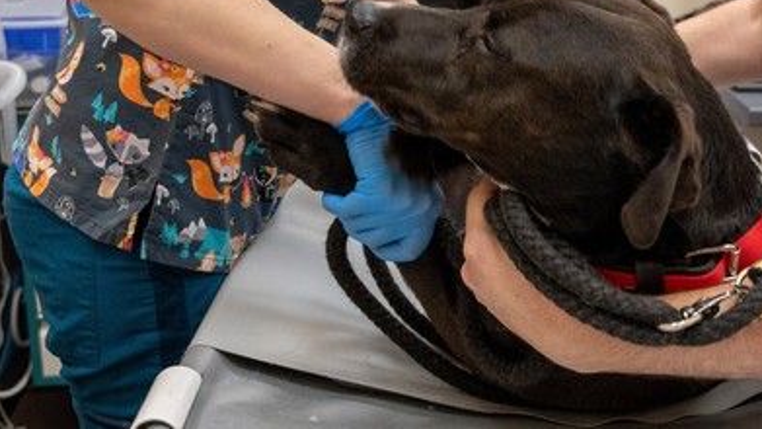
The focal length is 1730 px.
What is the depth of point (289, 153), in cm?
143.8
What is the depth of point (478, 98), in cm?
136.8
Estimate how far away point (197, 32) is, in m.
1.335
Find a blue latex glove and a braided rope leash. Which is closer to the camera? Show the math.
Blue latex glove: at (382, 194), depth ≈ 140.4 cm
Braided rope leash: at (644, 309), depth ≈ 124.4 cm
Comparison: 124.4 < 140.4
Closer: braided rope leash
